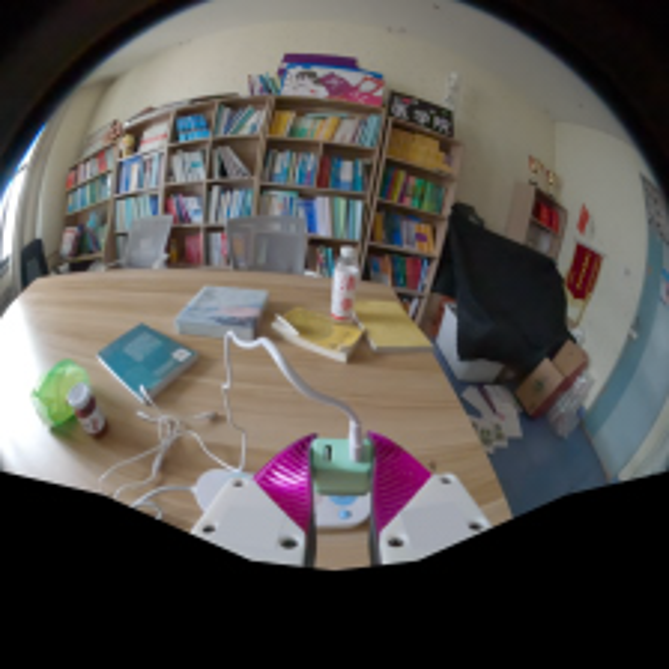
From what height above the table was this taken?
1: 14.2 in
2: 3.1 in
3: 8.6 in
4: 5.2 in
1
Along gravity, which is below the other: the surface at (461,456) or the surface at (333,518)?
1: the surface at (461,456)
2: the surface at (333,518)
1
